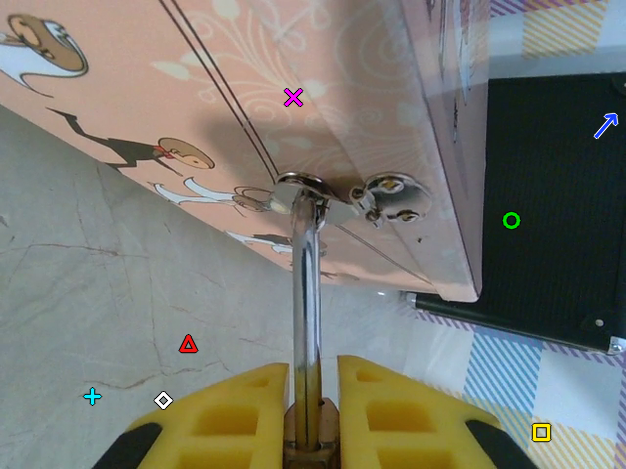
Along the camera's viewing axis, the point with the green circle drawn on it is 41.1 cm out.
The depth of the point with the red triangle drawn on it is 16.8 cm.
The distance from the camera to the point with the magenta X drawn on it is 6.0 cm.
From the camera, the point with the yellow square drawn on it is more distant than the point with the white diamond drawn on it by 33.3 cm.
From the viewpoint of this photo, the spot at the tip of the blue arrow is 39.7 cm away.
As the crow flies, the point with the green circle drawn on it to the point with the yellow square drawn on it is 29.6 cm.
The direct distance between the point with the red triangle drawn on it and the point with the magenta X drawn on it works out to 13.7 cm.
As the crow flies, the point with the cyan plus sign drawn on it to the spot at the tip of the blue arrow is 51.0 cm.
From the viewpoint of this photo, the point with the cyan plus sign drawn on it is 13.2 cm away.
